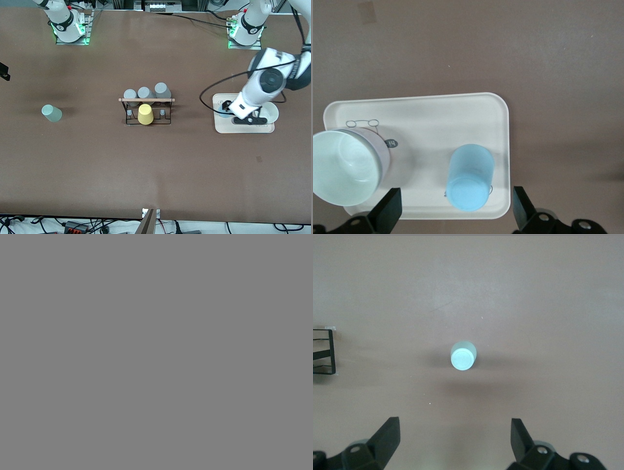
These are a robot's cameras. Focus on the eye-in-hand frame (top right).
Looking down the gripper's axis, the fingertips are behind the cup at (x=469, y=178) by 6.2 cm.
